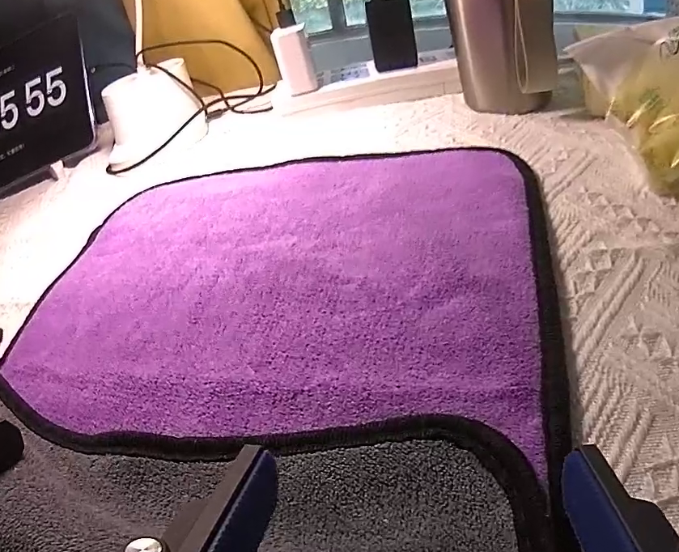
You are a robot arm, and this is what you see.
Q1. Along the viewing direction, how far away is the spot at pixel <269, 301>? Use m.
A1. 0.228 m or so.

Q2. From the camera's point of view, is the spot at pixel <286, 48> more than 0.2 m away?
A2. yes

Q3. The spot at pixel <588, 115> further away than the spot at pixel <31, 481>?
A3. yes

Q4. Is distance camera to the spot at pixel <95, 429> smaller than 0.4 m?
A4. yes

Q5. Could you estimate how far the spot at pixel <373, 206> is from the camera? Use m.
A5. That's 0.272 m.

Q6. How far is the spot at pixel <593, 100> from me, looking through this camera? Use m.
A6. 0.317 m from the camera.

